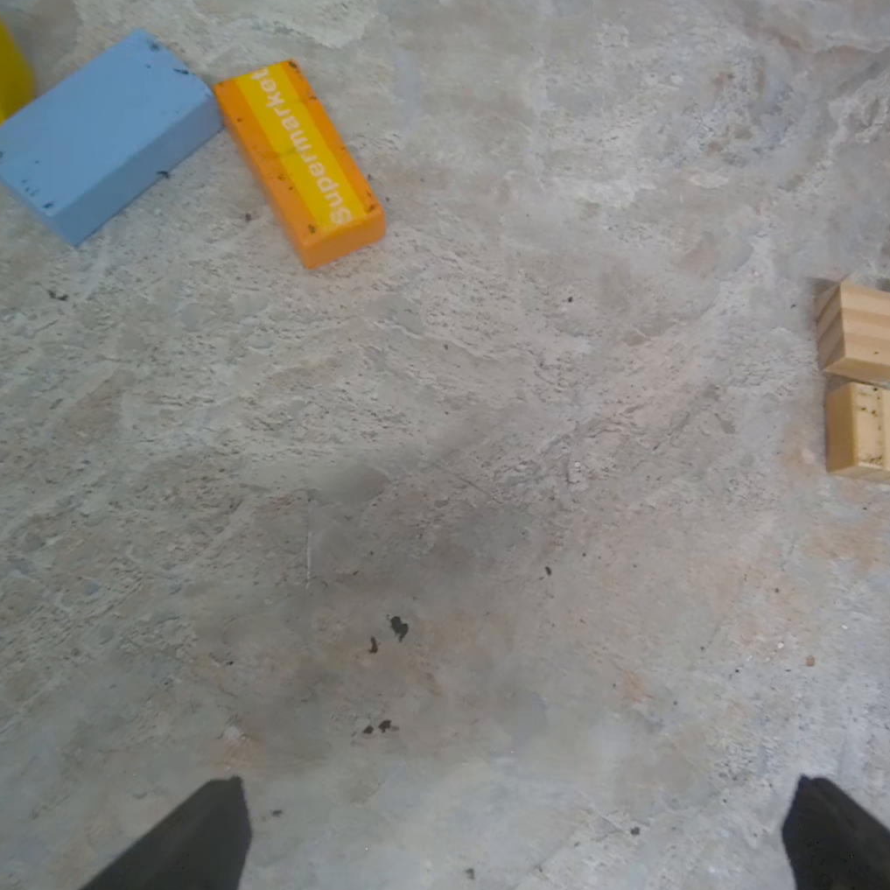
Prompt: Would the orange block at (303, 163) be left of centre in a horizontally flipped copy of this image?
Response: no

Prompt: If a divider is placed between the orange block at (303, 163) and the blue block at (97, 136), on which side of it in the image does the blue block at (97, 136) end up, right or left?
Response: left

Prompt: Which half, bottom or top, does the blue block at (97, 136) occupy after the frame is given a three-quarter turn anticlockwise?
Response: top

